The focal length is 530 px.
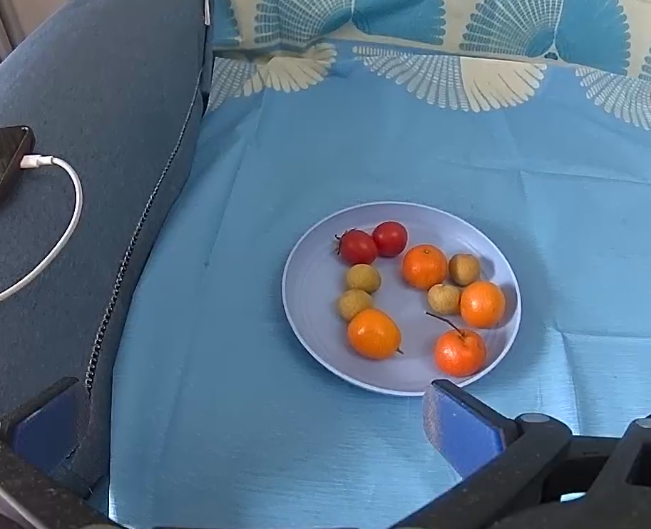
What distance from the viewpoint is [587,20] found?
25.21 inches

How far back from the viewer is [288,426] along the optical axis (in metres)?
0.37

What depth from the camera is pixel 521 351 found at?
41.0cm

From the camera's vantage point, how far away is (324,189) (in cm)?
53.2

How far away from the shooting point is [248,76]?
664mm

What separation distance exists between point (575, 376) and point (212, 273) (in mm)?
319

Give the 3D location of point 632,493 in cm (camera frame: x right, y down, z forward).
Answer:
(4.9, 3.5, 6.8)

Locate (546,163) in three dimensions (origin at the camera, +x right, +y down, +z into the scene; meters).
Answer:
(0.255, -0.113, 0.563)

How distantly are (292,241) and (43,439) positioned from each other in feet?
1.26

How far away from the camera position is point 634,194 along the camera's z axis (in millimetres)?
534

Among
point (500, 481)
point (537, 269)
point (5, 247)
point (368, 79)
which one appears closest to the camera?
point (500, 481)

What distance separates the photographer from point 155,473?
32.5 cm

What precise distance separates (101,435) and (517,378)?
1.021ft

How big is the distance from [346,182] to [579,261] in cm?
24.8

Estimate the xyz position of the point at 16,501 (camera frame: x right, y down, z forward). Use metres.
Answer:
(-0.044, 0.035, 0.062)

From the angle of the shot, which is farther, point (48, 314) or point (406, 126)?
point (406, 126)

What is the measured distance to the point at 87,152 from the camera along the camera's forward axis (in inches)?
14.86

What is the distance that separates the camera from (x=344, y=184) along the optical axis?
1.761 feet

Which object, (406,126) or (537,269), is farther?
(406,126)

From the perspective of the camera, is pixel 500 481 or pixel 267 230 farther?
pixel 267 230

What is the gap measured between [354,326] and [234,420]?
0.11m

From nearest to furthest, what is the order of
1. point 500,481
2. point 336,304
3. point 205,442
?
point 500,481 → point 205,442 → point 336,304

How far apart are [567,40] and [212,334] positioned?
633 millimetres
